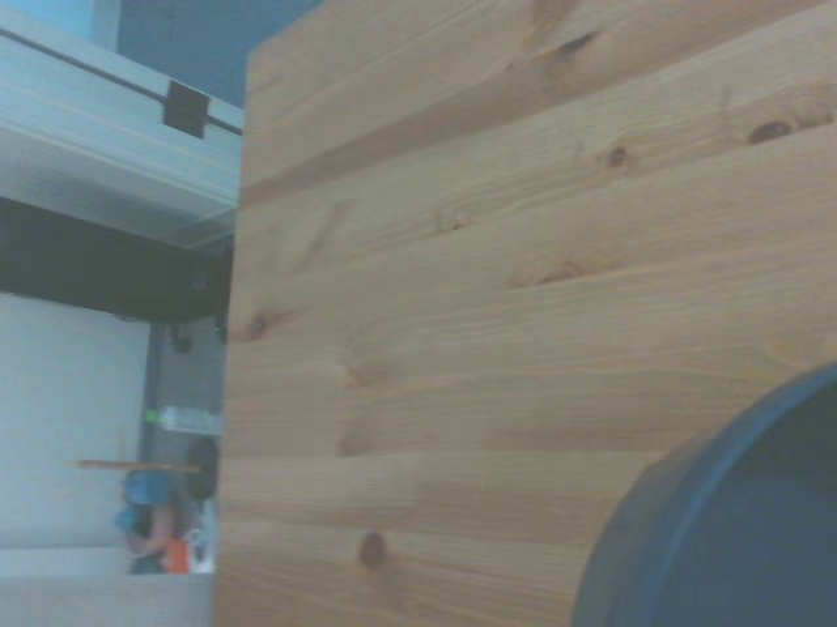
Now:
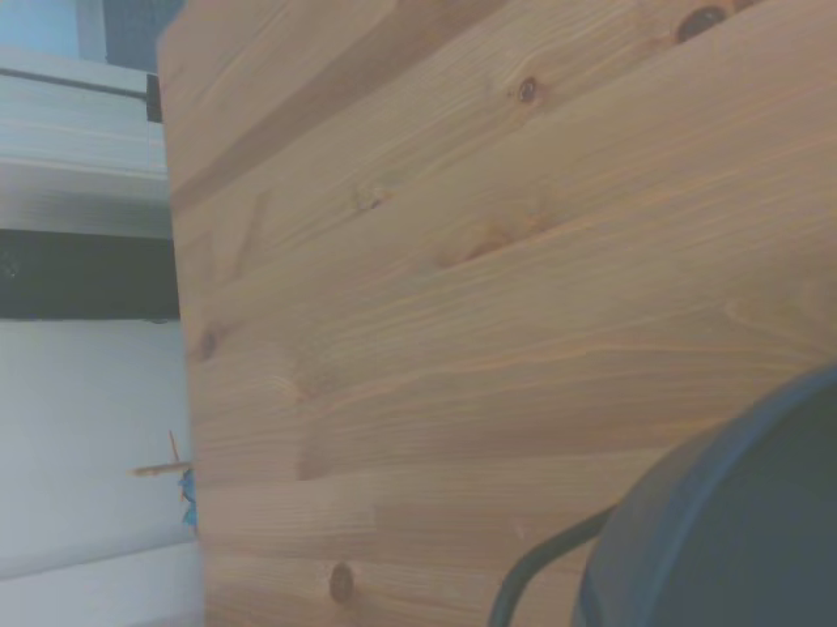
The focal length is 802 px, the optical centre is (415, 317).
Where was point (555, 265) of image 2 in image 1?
[620, 298]
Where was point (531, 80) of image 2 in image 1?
[621, 150]
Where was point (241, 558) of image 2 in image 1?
[263, 522]
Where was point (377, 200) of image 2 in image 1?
[459, 225]
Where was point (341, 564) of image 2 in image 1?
[374, 533]
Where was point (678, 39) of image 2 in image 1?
[750, 142]
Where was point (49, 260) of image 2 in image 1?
[37, 237]
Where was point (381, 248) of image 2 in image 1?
[456, 265]
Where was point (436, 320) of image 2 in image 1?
[501, 330]
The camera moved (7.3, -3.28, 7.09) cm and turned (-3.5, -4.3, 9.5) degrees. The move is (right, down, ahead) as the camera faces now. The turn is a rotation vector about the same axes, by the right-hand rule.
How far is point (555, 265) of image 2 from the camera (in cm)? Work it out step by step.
Match in image 1: (620, 298)
Lens distortion: small
Without the rotation = (620, 298) rotated by (3.5, 4.3, -9.5) degrees = (676, 208)
Disparity in x = 676 - 555 = 121 px
Pixels from centre = 676 - 415 = 261 px
Depth = (focal length * move right - pixels from centre * move ahead) / disparity = (802 * 7.3 - 261 * 7.09) / 121 = (5854.6 - 1850.49) / 121 = 4004.11 / 121 = 33.1 cm
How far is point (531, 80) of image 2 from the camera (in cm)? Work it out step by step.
Match in image 1: (621, 150)
Lens distortion: small
Without the rotation = (621, 150) rotated by (3.5, 4.3, -9.5) degrees = (654, 56)
Disparity in x = 654 - 531 = 123 px
Pixels from centre = 654 - 415 = 239 px
Depth = (focal length * move right - pixels from centre * move ahead) / disparity = (802 * 7.3 - 239 * 7.09) / 123 = (5854.6 - 1694.51) / 123 = 4160.09 / 123 = 33.8 cm
